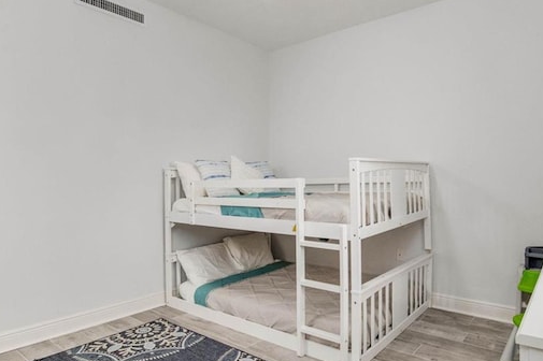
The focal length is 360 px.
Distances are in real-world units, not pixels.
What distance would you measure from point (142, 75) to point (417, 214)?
7.75ft

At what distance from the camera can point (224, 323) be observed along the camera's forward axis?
2547mm

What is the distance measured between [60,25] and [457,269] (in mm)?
3310

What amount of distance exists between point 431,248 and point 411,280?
0.43 m

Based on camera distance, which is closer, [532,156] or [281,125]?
[532,156]

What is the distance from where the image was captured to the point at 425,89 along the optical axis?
2.82 meters

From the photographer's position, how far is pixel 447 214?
8.94 ft

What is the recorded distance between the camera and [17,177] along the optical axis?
7.64 feet

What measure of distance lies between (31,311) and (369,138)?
2763 millimetres

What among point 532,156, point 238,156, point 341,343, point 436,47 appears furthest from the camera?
point 238,156

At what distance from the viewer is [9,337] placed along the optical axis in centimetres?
228

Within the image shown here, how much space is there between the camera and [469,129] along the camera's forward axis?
2.61 meters

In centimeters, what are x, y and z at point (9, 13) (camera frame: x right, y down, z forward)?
(-157, -100, 231)

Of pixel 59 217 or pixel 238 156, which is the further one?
pixel 238 156

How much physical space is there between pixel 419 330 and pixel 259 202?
4.55ft

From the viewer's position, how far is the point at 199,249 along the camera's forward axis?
316cm

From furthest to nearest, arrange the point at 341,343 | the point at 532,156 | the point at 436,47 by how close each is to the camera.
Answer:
the point at 436,47 > the point at 532,156 > the point at 341,343

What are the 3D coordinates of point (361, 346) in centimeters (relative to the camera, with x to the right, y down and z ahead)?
(50, 92, 195)

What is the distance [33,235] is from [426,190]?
2736mm

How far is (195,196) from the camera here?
9.31 ft

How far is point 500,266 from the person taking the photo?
2485mm

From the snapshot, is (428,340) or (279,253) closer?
(428,340)

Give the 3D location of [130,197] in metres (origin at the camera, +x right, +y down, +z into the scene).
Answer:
(-1.07, 0.13, 2.86)
